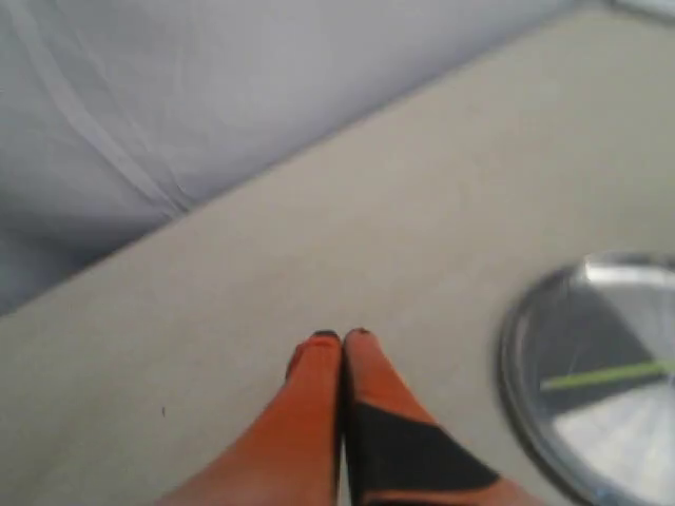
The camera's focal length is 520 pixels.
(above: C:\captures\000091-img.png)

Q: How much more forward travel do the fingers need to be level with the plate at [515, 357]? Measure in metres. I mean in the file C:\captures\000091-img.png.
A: 0.279 m.
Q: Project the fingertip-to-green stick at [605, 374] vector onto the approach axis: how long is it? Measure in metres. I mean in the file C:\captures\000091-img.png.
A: 0.260 m.
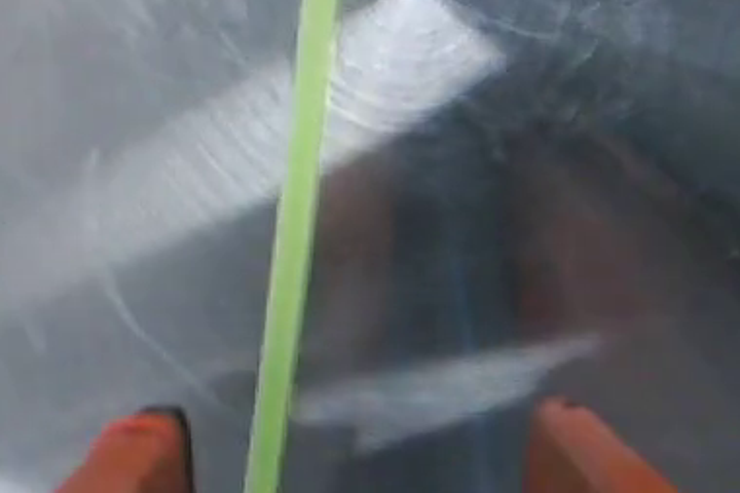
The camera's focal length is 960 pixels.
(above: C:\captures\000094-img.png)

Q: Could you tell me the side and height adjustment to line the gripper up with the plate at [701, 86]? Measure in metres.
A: Right: 0.048 m and up: 0.041 m.
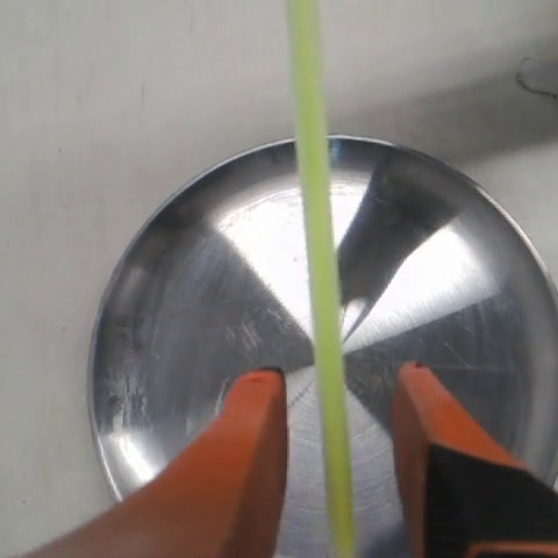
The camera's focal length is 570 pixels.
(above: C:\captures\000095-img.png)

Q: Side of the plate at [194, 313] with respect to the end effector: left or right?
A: Left.
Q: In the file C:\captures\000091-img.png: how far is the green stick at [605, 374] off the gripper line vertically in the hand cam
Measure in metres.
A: Down: 0.190 m.
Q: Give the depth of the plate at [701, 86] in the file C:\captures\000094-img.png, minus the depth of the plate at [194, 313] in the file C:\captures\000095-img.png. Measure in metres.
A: -0.200 m.
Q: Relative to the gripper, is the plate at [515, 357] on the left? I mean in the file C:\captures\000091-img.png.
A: No.
